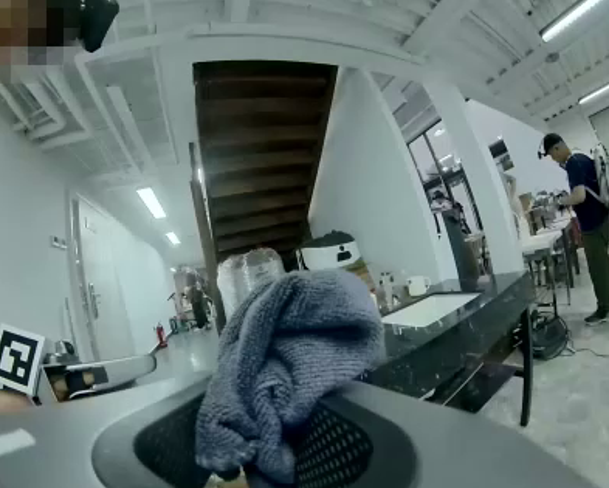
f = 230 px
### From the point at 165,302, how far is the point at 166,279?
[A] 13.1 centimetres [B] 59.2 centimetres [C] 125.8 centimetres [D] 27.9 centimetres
B

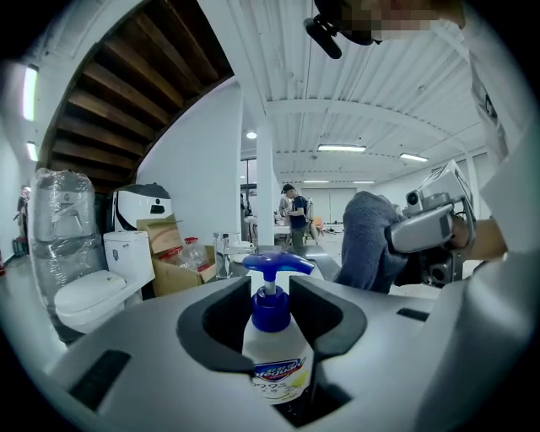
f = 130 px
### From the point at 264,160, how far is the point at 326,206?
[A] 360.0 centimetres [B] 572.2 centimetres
A

